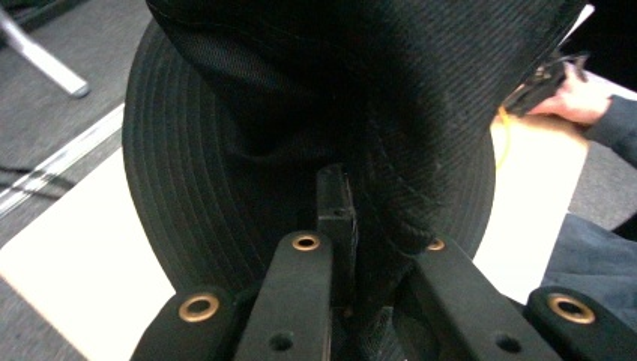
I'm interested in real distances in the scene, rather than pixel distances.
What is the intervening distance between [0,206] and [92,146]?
321 mm

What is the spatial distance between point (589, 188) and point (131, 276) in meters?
1.391

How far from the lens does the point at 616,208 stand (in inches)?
43.26

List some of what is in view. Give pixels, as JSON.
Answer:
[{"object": "black brimmed fabric hat", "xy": [301, 113]}]

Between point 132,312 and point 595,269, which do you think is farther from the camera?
point 595,269

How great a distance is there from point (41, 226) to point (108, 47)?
1.250 meters

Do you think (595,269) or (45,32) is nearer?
(595,269)

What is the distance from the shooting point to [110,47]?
4.531 ft

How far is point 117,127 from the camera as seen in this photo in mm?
1201

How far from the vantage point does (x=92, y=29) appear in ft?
4.683

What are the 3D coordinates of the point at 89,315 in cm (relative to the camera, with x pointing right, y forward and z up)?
(-27.6, 39.0, -16.2)

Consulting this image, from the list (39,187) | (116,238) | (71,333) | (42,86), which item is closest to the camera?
(71,333)

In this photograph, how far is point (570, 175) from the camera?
49.7cm

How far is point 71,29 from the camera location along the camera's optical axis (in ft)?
4.671

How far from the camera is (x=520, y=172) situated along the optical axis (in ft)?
1.629

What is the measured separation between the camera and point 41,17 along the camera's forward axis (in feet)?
4.616

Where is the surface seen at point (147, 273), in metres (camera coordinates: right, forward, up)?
(-0.218, 0.414, -0.117)

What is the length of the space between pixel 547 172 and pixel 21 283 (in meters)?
0.742
